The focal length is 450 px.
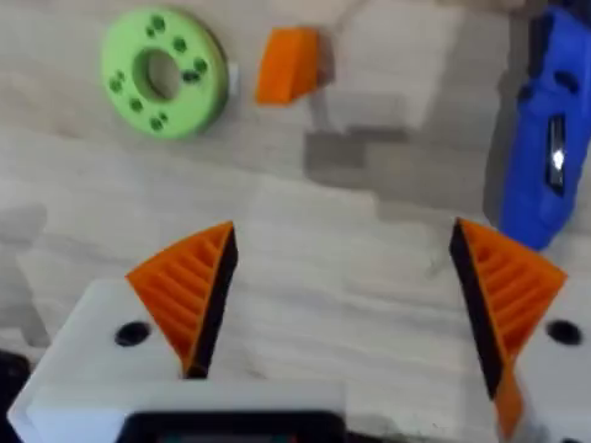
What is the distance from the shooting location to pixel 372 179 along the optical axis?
1.130 ft

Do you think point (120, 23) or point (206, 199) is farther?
point (206, 199)

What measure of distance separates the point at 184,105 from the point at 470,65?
0.204 meters

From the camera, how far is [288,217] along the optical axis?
0.373 m

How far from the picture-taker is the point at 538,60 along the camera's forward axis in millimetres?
262

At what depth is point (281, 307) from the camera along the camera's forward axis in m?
0.409

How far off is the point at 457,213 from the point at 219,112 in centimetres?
19.8

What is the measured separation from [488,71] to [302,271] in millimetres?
214

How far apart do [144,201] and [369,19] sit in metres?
0.235

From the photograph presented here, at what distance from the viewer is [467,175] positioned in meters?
0.327

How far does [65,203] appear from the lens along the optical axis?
1.359 ft

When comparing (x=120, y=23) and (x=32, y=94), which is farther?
(x=32, y=94)

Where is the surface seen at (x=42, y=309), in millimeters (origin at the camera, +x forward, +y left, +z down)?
(470, 248, 87)

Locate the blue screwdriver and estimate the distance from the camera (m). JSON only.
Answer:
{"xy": [558, 135], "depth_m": 0.264}

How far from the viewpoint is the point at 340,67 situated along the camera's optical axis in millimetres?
318

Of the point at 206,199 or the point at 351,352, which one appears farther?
the point at 351,352

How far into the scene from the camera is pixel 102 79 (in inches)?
14.23

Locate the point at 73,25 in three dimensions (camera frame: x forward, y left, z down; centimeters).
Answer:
(35.0, 16.5, -14.7)
